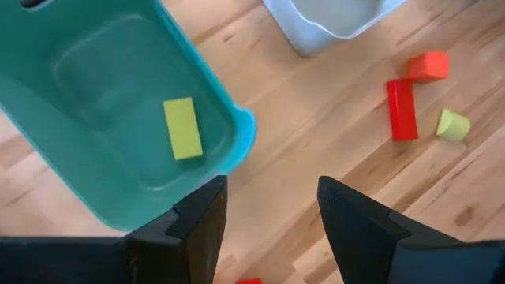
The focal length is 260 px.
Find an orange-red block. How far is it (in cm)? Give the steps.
Pixel: (428, 65)
Endpoints: (428, 52), (428, 82)
Span in pixels = 82 - 52 = 30 px
Physical span ≈ 3.5 cm
Depth = focal length · physical span / span in pixels = 260 · 3.5 / 30 = 30.3 cm
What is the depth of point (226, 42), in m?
0.28
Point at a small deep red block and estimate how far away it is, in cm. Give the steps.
Pixel: (400, 86)
Endpoints: (399, 79), (405, 140)
Span in pixels = √((405 - 399)² + (140 - 79)²) = 61 px
Physical span ≈ 7.4 cm
Depth = focal length · physical span / span in pixels = 260 · 7.4 / 61 = 31.5 cm
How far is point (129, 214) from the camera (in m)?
0.21
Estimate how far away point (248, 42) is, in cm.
28.8
